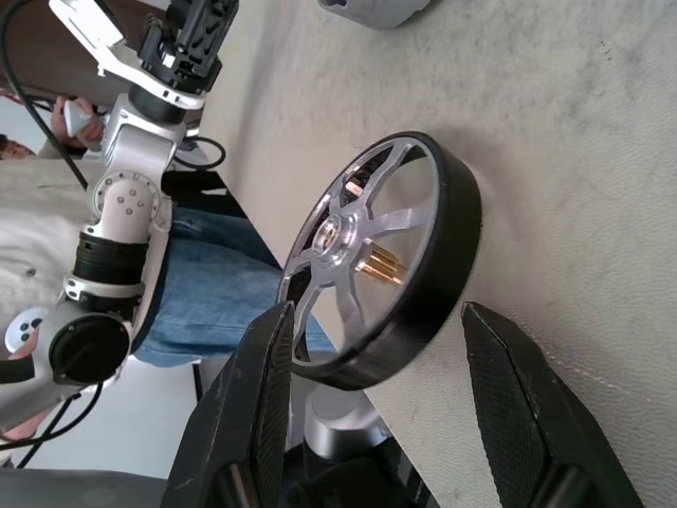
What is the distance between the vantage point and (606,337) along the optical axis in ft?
0.302

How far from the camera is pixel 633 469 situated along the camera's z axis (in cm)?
8.4

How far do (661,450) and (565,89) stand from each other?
0.295ft

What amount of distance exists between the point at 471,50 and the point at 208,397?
0.144m

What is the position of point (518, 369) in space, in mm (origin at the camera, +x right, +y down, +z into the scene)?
(35, 22, 78)

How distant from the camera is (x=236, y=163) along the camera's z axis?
435mm

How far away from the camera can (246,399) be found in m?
0.071

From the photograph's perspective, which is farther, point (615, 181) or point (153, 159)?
point (153, 159)

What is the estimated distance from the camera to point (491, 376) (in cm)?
8.8

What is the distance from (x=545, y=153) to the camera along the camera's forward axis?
116mm

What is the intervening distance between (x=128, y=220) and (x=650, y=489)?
0.368m

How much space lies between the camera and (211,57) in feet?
1.037

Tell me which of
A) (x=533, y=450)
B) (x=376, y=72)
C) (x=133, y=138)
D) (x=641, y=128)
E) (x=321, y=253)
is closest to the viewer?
(x=533, y=450)

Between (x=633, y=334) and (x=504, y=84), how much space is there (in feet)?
0.281

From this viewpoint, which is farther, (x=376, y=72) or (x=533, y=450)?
(x=376, y=72)

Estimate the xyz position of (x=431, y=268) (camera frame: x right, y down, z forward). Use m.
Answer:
(0.025, 0.004, 0.109)

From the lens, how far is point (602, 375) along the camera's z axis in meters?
0.091

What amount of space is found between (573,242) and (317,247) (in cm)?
8.0

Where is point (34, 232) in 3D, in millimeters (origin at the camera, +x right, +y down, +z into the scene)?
(-488, -35, 675)

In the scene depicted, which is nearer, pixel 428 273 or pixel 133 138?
pixel 428 273

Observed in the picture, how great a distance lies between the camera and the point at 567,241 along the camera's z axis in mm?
105

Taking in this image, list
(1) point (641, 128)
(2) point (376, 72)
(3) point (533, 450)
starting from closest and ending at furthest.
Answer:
(3) point (533, 450)
(1) point (641, 128)
(2) point (376, 72)

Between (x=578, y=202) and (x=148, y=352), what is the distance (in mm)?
781
